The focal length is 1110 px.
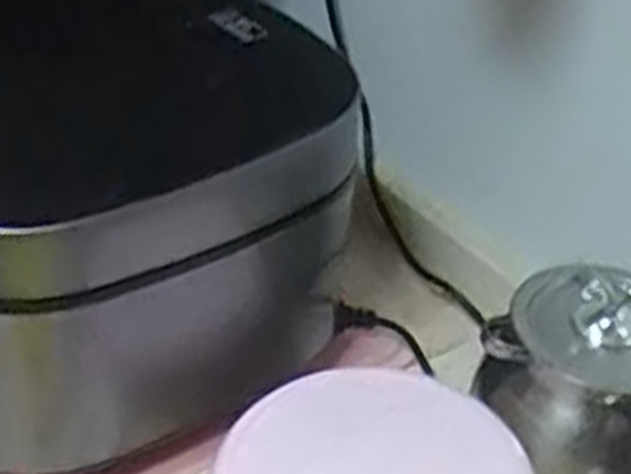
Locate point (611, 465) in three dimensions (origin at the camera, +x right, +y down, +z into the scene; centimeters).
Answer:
(16.6, 12.9, 64.0)

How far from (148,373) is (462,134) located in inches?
12.95

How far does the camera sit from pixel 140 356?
0.618 meters

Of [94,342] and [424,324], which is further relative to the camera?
[424,324]

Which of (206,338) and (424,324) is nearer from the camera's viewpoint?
(206,338)

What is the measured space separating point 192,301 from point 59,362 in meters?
0.082

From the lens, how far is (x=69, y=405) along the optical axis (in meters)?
0.611

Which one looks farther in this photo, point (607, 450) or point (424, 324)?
point (424, 324)

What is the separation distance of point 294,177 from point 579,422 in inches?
8.32

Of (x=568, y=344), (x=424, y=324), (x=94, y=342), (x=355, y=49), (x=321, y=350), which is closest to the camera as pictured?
(x=94, y=342)

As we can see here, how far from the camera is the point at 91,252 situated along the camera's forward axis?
556 mm

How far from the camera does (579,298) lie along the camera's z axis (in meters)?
0.633

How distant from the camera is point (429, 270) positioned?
0.849 metres

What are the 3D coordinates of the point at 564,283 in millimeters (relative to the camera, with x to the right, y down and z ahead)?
(142, 27, 656)

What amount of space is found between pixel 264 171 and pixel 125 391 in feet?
0.522

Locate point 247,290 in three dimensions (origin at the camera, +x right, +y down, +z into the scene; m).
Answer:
(-0.039, 0.031, 0.641)

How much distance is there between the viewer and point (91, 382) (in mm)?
608

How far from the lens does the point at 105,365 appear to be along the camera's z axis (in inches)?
23.81

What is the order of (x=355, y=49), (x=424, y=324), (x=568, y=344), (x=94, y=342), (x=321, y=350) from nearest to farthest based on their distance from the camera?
(x=94, y=342) → (x=568, y=344) → (x=321, y=350) → (x=424, y=324) → (x=355, y=49)

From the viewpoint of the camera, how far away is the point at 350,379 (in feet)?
2.075

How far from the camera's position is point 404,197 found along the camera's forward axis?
34.97 inches

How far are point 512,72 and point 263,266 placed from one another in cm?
25.8

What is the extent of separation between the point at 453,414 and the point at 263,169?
6.71 inches
